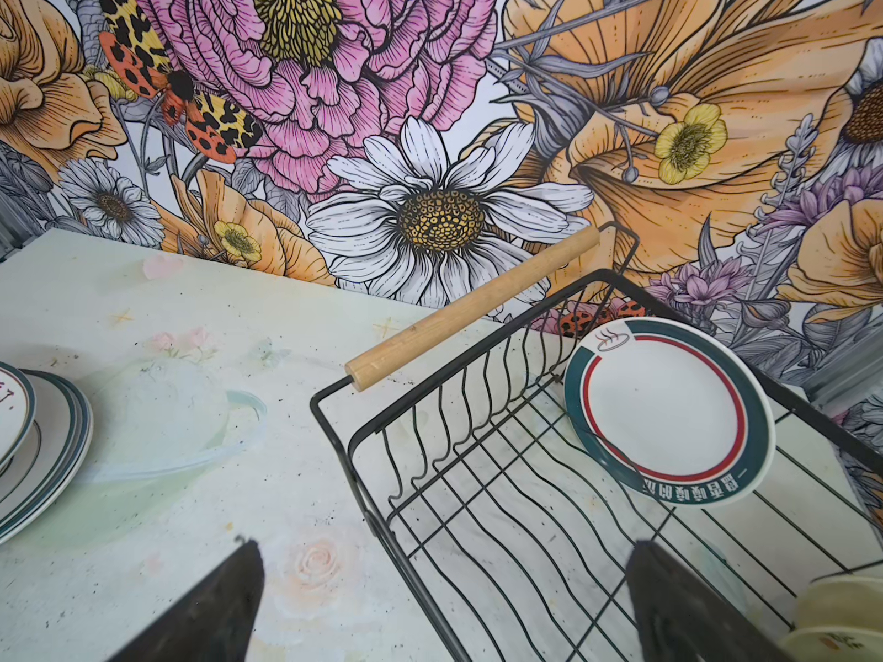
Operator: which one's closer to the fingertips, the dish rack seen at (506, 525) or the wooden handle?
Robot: wooden handle
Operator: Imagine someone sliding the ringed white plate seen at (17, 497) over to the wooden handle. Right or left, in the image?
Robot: right
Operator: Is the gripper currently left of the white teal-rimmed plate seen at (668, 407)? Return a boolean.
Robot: True
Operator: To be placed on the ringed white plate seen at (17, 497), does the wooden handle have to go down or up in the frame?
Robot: down
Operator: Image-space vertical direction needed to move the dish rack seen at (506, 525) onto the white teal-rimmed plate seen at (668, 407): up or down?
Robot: up
